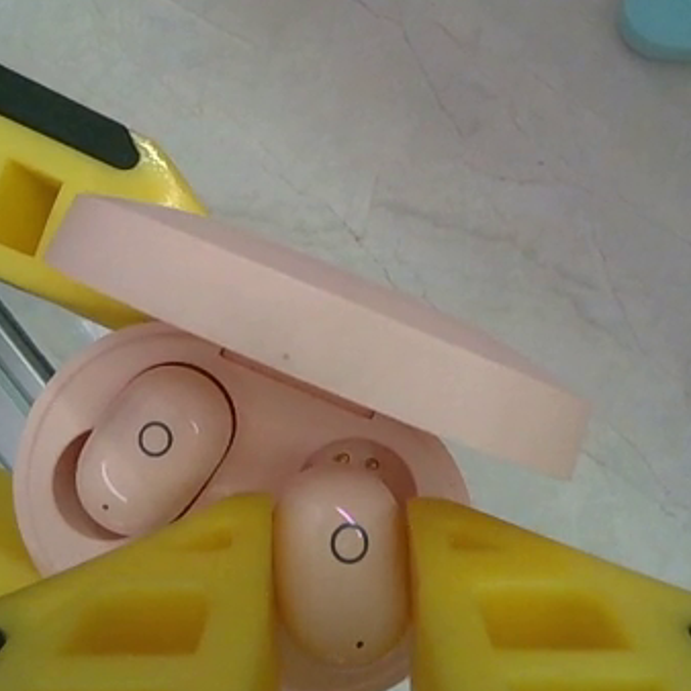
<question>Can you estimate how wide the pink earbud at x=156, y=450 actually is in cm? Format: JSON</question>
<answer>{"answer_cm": 1.5}</answer>
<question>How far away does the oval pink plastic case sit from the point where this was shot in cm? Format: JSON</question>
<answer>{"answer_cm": 6.6}</answer>
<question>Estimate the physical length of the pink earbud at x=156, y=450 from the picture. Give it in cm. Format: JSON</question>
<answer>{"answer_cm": 2.1}</answer>
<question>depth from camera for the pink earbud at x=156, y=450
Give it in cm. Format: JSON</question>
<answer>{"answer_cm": 9.4}</answer>
